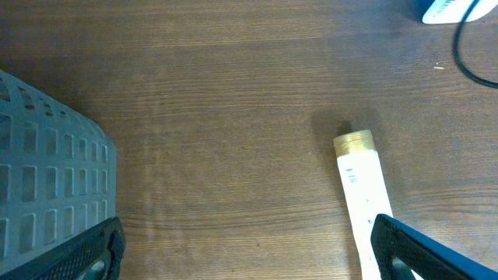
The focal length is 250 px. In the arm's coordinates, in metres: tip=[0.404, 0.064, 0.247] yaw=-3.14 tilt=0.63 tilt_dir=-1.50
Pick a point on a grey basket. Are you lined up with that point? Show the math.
Grey basket: pixel (57, 148)
Spot straight below the gripper: (258, 197)
Gap right in the image ≈ -0.175 m
Gap up in the image ≈ 0.046 m
Image right, in the arm's axes = (cos(yaw), sin(yaw)) = (cos(-3.14), sin(-3.14)) = (-1.000, -0.002)
Image up, in the arm's axes = (-sin(yaw), cos(yaw)) = (0.002, -1.000)
Move = gap right × image right + gap up × image up = -0.175 × (-1.000, -0.002) + 0.046 × (0.002, -1.000) = (0.175, -0.046) m
Target = tip + move = (0.404, 0.064) + (0.175, -0.046) = (0.579, 0.018) m
Distance to move = √(0.175² + (-0.046)²) = 0.181 m
Lined up (within 0.02 m)? 0.181 ≥ 0.02, so no
